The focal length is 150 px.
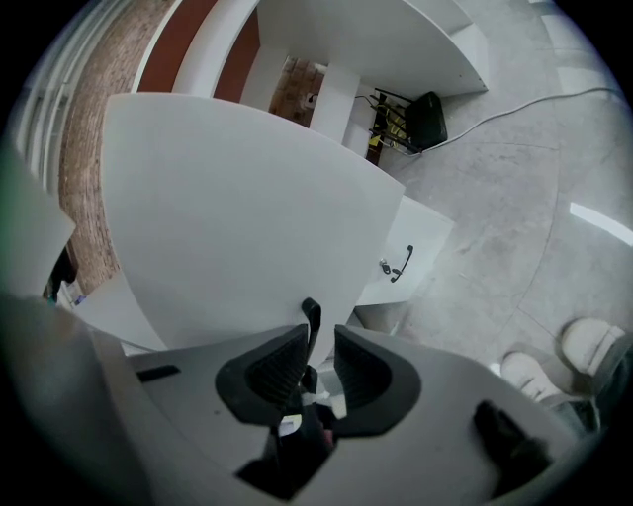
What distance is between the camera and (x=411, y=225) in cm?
32.2

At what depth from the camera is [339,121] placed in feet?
1.685

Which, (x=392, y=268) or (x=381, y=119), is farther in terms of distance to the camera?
(x=381, y=119)

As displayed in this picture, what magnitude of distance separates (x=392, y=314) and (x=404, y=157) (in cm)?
71.4

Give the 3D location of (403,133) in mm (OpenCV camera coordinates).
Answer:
(405, -573, 552)

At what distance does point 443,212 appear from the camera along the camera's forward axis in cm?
40.9

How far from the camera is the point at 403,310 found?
0.526 metres

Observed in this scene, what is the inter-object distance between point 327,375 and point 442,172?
2.806 feet

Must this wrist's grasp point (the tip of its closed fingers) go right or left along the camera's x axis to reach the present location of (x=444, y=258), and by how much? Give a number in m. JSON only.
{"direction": "right", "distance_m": 0.409}

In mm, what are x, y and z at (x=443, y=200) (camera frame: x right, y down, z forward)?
(424, -180, 408)

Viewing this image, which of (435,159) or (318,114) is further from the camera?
(318,114)

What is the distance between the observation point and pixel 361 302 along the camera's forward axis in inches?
16.55

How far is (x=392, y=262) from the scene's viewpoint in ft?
1.189

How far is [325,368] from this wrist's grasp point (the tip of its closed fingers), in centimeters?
54.5

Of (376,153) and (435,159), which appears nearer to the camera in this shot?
(435,159)

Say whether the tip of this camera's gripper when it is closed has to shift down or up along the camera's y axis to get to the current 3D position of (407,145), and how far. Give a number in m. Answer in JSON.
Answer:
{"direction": "up", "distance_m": 0.480}

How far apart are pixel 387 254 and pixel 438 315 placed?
0.989ft

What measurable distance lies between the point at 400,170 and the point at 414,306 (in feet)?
1.975

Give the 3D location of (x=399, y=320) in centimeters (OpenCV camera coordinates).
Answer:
(32.5, 27.5, 53.5)

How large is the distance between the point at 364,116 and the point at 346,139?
0.184 metres

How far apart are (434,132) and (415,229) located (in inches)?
17.08

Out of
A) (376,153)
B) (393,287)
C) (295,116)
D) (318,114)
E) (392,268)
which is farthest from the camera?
(376,153)

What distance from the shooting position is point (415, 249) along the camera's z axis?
367 millimetres

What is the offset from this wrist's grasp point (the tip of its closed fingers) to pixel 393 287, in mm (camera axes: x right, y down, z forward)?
(233, 51, 316)

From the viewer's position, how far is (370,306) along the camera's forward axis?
711 mm

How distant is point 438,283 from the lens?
1.338 feet

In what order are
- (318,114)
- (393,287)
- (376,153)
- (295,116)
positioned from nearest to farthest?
(393,287), (318,114), (295,116), (376,153)
